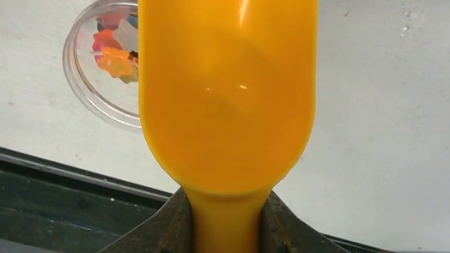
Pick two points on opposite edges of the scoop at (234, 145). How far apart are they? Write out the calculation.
Real size ≈ 5.2 cm
Opposite edges: (148, 145), (305, 145)
Apparent size = 305 - 148 = 157 px
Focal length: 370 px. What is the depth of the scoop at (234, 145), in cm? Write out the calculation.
Distance from the camera = focal length · real size / apparent size = 370 · 5.2 / 157 = 12.3 cm
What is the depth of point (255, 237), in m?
0.124
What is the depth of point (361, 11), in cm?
23.5
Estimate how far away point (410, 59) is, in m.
0.255
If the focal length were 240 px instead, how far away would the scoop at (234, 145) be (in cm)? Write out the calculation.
Distance from the camera = focal length · real size / apparent size = 240 · 5.2 / 157 = 7.9 cm
